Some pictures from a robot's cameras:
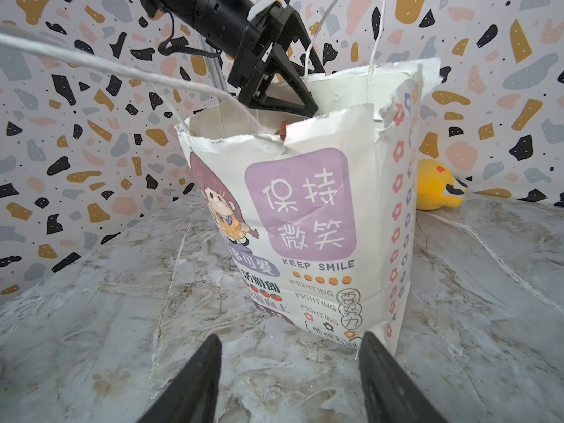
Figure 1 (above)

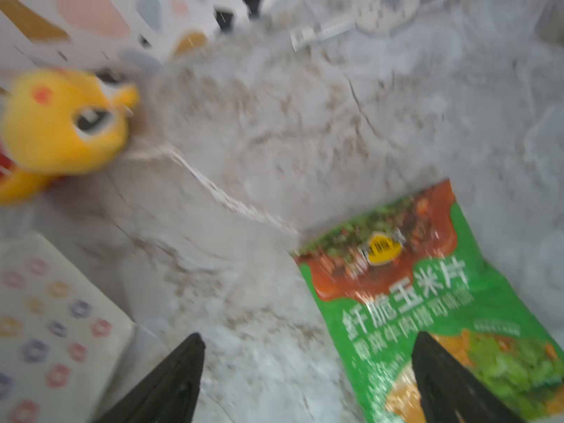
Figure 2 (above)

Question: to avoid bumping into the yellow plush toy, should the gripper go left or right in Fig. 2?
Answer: right

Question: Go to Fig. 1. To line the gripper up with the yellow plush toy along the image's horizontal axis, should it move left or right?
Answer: right

